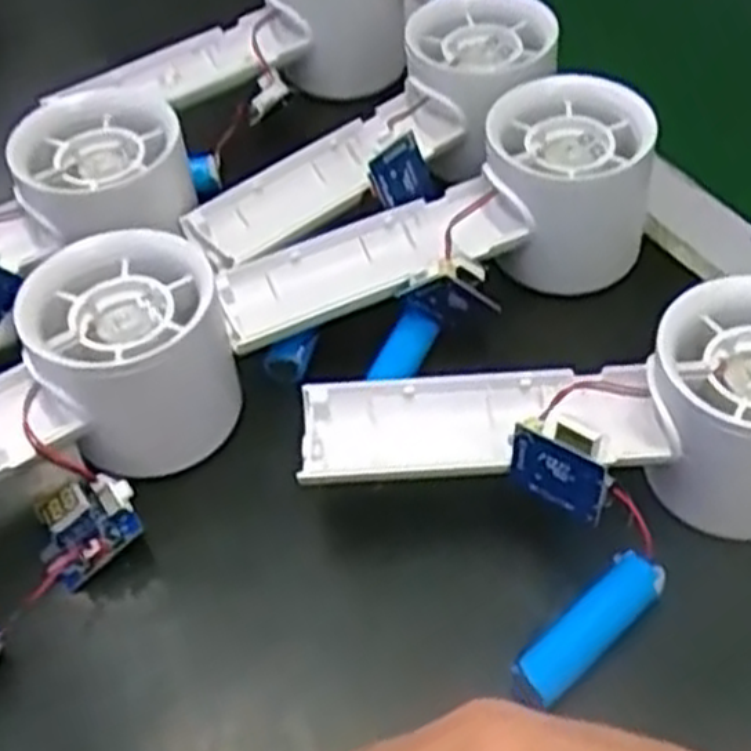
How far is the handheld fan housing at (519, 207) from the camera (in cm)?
36.6
